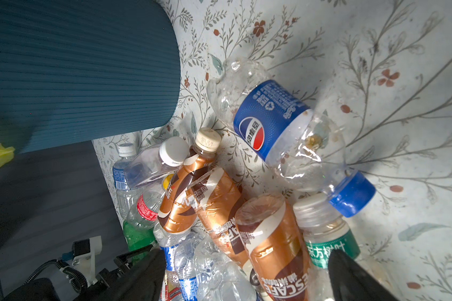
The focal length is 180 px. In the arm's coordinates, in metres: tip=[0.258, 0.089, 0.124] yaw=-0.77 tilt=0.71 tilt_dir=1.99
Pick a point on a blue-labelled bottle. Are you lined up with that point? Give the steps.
Blue-labelled bottle: at (272, 119)
Spot straight below the gripper: (303, 201)
Offset right in the picture ≈ -0.019 m
Offset up in the picture ≈ 0.066 m
Picture right, in the arm's axes = (cos(yaw), sin(yaw)) = (cos(-0.77), sin(-0.77)) = (0.718, -0.696)
Picture up, in the arm's axes = (-sin(yaw), cos(yaw)) = (0.696, 0.718)
Move = offset right × picture right + offset up × picture up = -0.019 × (0.718, -0.696) + 0.066 × (0.696, 0.718) = (0.032, 0.061) m
Goal = tip + move = (0.258, 0.089) + (0.032, 0.061) = (0.290, 0.150) m
Length of the move = √(0.032² + 0.061²) = 0.069 m
Lined up (within 0.02 m)? 0.069 ≥ 0.02, so no
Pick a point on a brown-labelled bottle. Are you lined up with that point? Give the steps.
Brown-labelled bottle: at (274, 250)
Spot straight below the gripper: (303, 201)
Offset right in the picture ≈ -0.016 m
Offset up in the picture ≈ -0.041 m
Picture right, in the arm's axes = (cos(yaw), sin(yaw)) = (cos(-0.77), sin(-0.77)) = (0.718, -0.696)
Picture up, in the arm's axes = (-sin(yaw), cos(yaw)) = (0.696, 0.718)
Move = offset right × picture right + offset up × picture up = -0.016 × (0.718, -0.696) + (-0.041) × (0.696, 0.718) = (-0.040, -0.018) m
Goal = tip + move = (0.258, 0.089) + (-0.040, -0.018) = (0.218, 0.071) m
Length of the move = √((-0.040)² + (-0.018)²) = 0.044 m
Lined up (within 0.02 m)? 0.044 ≥ 0.02, so no
